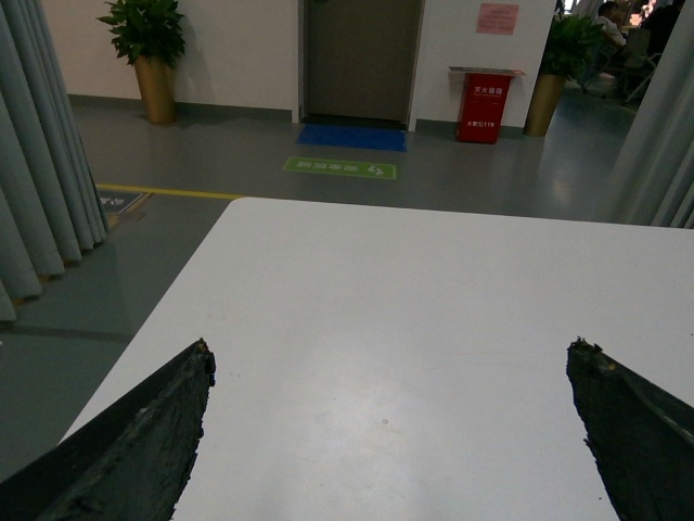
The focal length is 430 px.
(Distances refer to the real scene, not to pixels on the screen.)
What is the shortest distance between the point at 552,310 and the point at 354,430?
11.76 inches

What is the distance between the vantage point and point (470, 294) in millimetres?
527

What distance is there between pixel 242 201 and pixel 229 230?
11.2 cm

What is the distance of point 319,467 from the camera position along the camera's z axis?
31.2 cm

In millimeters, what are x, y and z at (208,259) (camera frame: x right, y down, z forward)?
(-182, -9, 570)

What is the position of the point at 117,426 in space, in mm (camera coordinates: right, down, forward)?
(-37, 26, 70)

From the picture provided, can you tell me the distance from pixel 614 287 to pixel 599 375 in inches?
22.08

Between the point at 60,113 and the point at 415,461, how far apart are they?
1558 millimetres

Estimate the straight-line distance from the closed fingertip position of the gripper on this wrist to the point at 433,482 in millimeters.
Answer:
249

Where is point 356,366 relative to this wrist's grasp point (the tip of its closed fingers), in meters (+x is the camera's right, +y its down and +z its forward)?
(0.000, 0.072, 0.306)

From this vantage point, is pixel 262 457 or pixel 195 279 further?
pixel 195 279

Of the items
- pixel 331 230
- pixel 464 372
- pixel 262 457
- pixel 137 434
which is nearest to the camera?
pixel 137 434

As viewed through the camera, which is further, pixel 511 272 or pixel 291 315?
pixel 511 272

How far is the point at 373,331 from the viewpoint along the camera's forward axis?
45.6cm

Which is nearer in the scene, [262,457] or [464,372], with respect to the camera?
[262,457]

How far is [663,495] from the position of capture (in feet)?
0.24

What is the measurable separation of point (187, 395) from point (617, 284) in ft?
2.04

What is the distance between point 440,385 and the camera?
39.0 cm

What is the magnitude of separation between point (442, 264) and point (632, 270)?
270 mm

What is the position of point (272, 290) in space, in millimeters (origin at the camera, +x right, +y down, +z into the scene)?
(-88, 28, 516)

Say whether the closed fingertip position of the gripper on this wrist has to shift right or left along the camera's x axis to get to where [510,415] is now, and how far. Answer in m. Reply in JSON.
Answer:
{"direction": "right", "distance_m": 0.129}

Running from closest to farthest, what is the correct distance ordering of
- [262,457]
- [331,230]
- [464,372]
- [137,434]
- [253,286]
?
1. [137,434]
2. [262,457]
3. [464,372]
4. [253,286]
5. [331,230]

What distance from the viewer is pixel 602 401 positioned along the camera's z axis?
8.7 centimetres

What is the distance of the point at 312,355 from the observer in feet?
1.38

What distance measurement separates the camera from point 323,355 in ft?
1.38

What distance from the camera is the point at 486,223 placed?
711 mm

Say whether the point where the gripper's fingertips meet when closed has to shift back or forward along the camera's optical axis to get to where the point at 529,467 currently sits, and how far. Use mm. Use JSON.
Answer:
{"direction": "forward", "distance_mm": 219}
